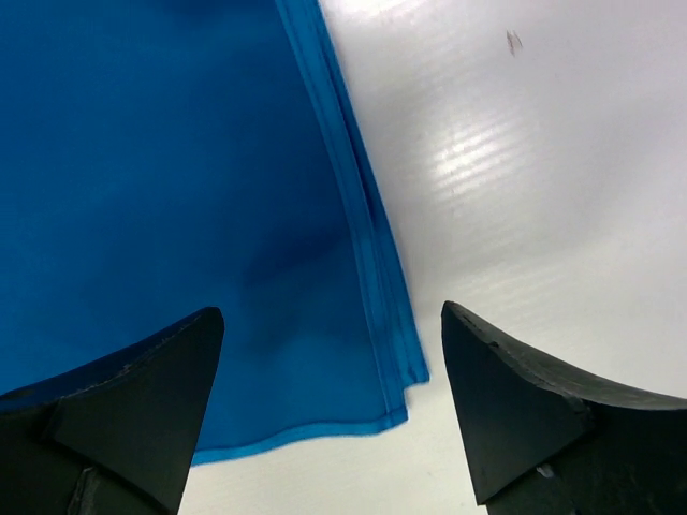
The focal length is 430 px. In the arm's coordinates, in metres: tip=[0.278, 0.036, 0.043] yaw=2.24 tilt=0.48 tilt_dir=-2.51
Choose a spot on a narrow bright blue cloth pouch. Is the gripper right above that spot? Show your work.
Narrow bright blue cloth pouch: pixel (187, 172)
Spot straight below the gripper: (331, 289)
Gap right in the image ≈ -0.048 m
Gap up in the image ≈ 0.048 m
Image right, in the arm's axes = (cos(yaw), sin(yaw)) = (cos(2.24), sin(2.24)) = (-0.620, 0.784)
Image up, in the arm's axes = (-sin(yaw), cos(yaw)) = (-0.784, -0.620)
Move = gap right × image right + gap up × image up = -0.048 × (-0.620, 0.784) + 0.048 × (-0.784, -0.620) = (-0.008, -0.067) m
Goal = tip + move = (0.278, 0.036) + (-0.008, -0.067) = (0.270, -0.031) m
Length of the move = √((-0.008)² + (-0.067)²) = 0.067 m
Lined up (within 0.02 m)? 0.067 ≥ 0.02, so no
